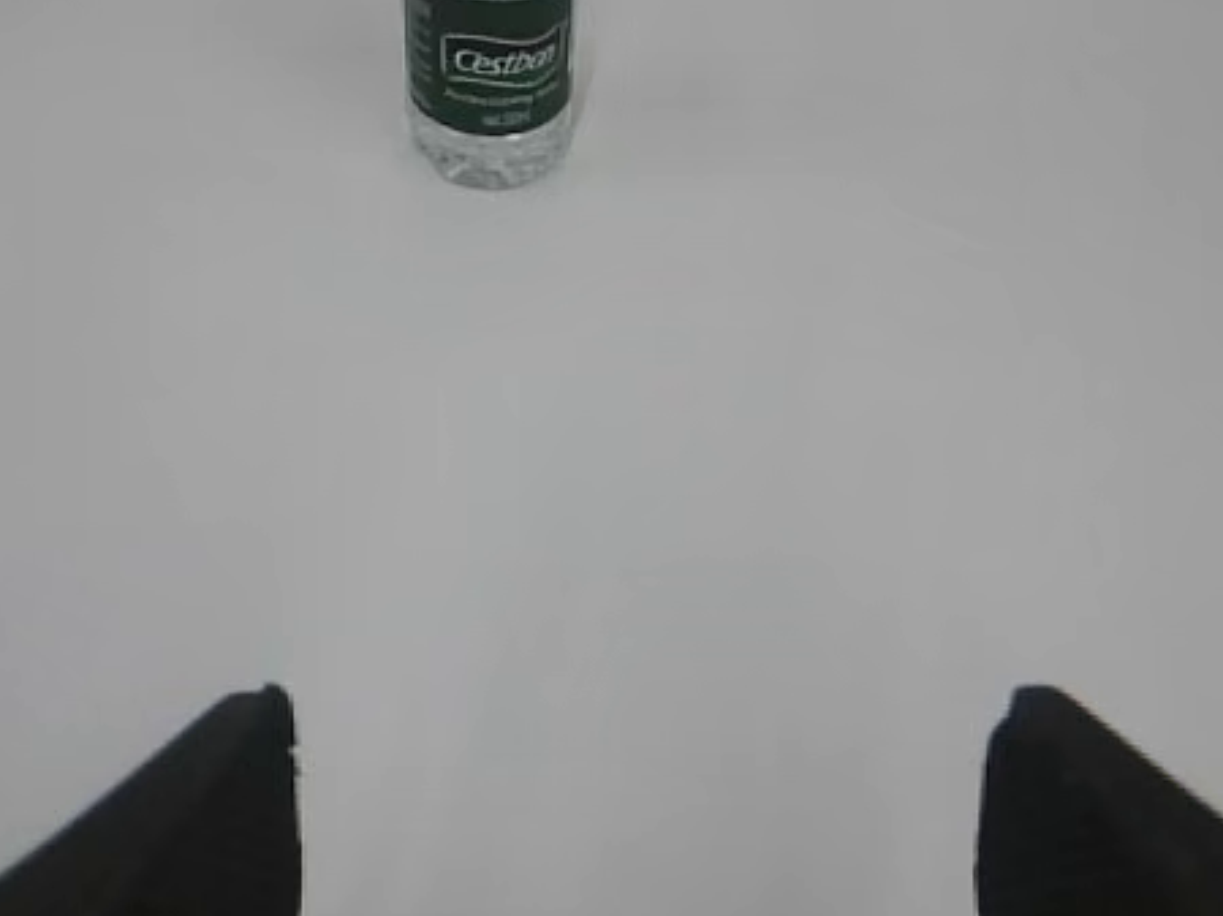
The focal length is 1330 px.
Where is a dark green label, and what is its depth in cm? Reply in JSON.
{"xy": [487, 63], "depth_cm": 44.1}
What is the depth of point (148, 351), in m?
0.429
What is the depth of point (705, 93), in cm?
53.5
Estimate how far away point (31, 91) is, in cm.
49.7
